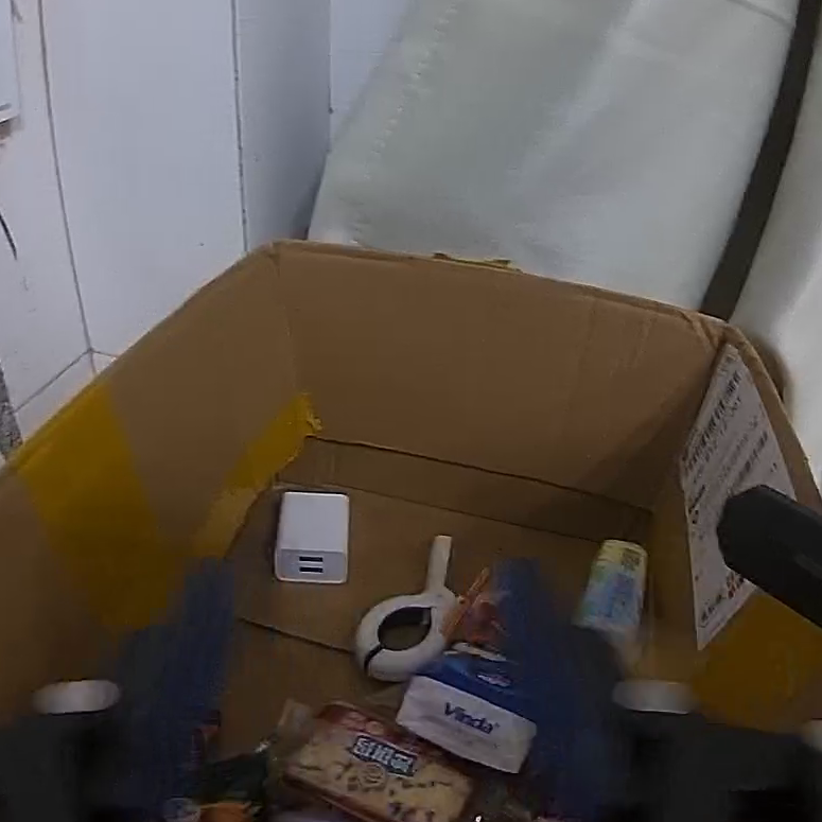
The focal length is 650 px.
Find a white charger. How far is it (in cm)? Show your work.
Position in the image: (313, 535)
Endpoints: (309, 583), (313, 491)
Span in the image = √((313 − 309)² + (583 − 491)²) = 92 px
Physical span ≈ 5.1 cm
Depth = focal length × physical span / span in the image = 650 × 5.1 / 92 = 36.0 cm
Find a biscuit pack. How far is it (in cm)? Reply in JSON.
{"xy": [379, 767], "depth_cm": 21.9}
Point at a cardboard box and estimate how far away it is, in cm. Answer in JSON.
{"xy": [459, 336], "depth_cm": 32.4}
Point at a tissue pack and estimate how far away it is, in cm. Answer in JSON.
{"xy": [465, 713], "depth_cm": 21.9}
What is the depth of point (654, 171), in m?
0.26
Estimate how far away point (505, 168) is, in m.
0.28
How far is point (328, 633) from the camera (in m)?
0.31
